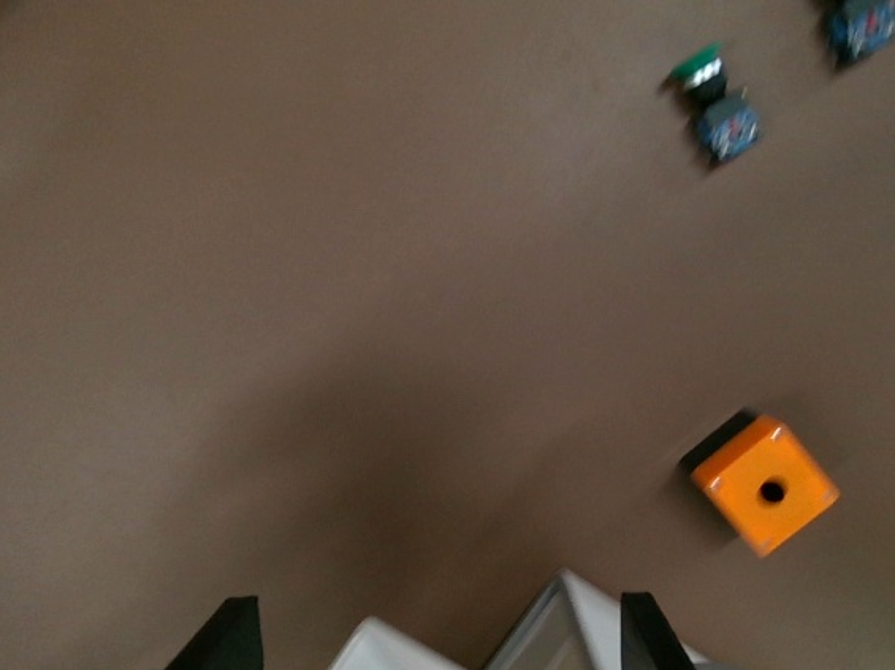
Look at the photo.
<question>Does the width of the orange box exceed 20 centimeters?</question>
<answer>No.</answer>
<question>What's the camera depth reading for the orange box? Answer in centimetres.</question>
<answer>46.5 centimeters.</answer>
